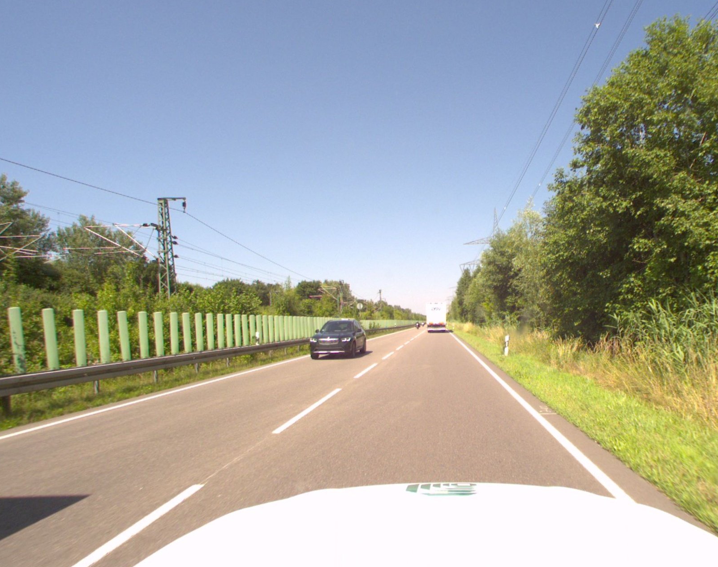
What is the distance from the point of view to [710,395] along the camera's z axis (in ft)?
17.8

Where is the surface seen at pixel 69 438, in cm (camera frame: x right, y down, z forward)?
(-389, 215, 663)

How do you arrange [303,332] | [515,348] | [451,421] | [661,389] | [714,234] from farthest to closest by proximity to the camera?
[303,332] > [515,348] > [714,234] > [661,389] > [451,421]

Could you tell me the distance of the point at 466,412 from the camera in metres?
6.83

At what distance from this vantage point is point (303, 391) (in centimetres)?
993

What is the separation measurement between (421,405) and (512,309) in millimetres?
28678

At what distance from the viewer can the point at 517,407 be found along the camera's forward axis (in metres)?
7.13

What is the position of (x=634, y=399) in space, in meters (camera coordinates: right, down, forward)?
(4.99, 2.06, 6.98)

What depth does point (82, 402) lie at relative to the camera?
945 cm

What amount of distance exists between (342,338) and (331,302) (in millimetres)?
23889

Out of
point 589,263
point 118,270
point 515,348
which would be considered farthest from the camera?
point 515,348

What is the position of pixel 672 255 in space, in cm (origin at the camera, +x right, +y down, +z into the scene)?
(962, -88, 1199)

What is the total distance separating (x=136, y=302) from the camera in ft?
60.2

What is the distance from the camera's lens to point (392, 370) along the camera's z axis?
13.3 m

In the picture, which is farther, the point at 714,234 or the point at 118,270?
the point at 118,270

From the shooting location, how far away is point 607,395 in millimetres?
6975

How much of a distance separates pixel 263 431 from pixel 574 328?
15.1 meters

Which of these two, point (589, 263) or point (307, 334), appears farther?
point (307, 334)

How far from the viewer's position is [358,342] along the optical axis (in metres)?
19.9

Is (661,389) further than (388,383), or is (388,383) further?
(388,383)

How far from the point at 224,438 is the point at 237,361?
39.8 ft

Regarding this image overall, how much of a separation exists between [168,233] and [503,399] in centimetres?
2734

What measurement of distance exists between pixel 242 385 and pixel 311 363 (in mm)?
5792
